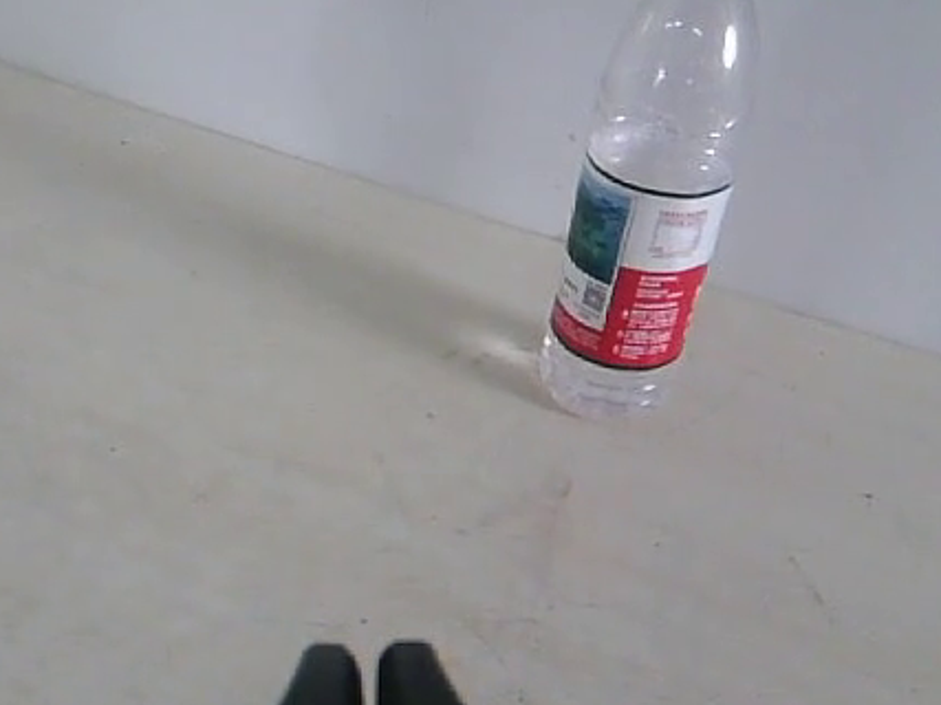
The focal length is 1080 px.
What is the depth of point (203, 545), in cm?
43.7
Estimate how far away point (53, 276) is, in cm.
57.9
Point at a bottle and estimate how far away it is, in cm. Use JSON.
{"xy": [677, 89], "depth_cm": 42.7}
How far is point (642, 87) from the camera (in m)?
0.435
